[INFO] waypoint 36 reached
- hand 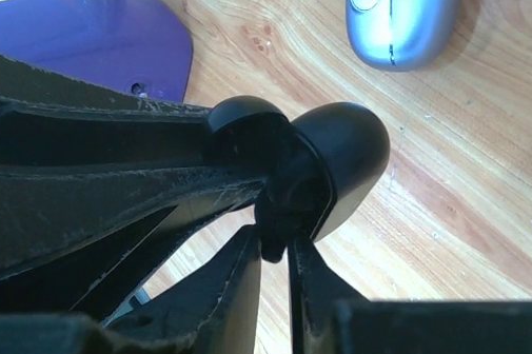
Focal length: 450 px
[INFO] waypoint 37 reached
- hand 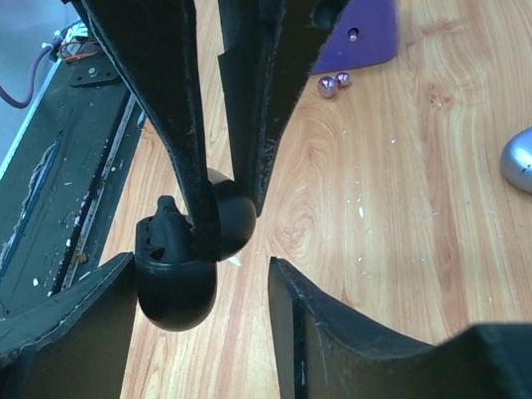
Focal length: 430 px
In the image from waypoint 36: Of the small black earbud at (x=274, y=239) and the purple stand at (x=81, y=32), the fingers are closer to the small black earbud.
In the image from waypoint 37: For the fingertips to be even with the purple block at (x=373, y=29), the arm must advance 273 millimetres.
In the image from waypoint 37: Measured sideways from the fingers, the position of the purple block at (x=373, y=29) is 137 millimetres to the right.
